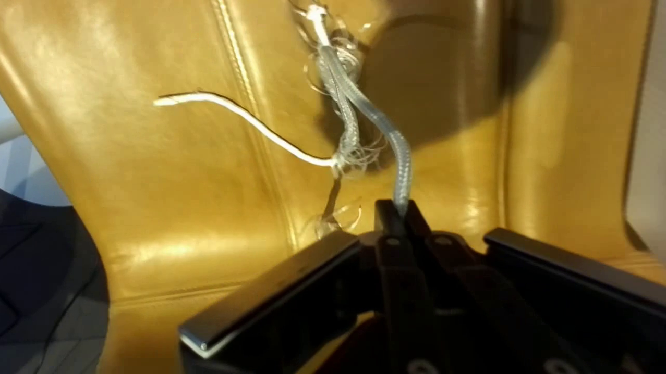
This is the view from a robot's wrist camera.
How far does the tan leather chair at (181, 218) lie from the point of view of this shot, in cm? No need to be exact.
40 cm

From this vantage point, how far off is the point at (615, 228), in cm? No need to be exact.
35 cm

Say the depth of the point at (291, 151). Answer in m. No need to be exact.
0.35 m

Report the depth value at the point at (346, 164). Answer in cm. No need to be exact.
35 cm

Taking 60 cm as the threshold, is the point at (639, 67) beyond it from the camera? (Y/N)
N

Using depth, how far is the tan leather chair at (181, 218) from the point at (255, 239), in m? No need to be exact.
0.08 m

